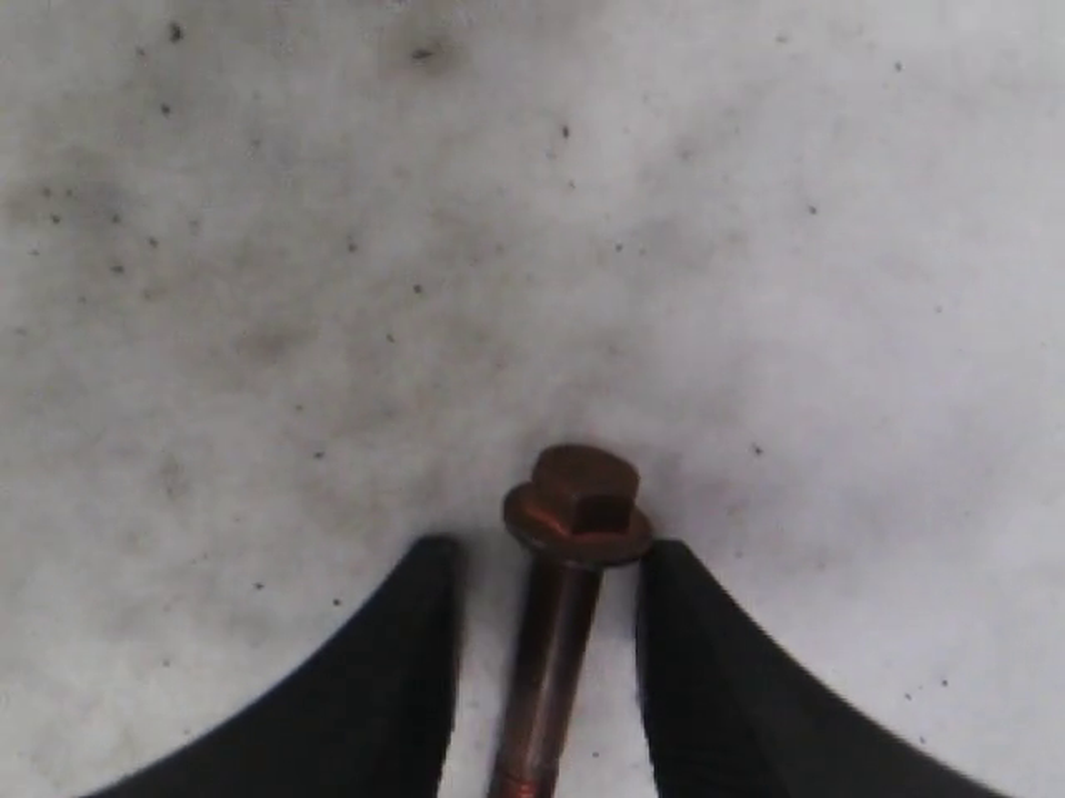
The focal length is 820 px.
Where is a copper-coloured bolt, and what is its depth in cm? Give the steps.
Pixel: (561, 632)
Endpoints: (566, 738), (582, 445)
Apparent size = sqrt((582 - 566)^2 + (738 - 445)^2) = 293 px
True size: about 4.3 cm
Distance from the camera = focal length * true size / apparent size = 820 * 4.3 / 293 = 12.0 cm
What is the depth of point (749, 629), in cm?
8.9
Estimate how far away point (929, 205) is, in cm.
11.5
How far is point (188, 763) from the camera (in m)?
0.064
